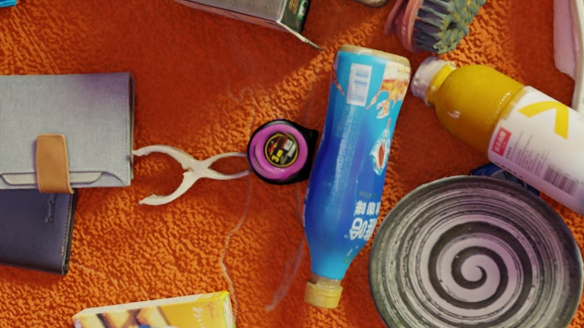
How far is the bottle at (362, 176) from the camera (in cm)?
71.2
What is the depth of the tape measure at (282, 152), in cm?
72.9
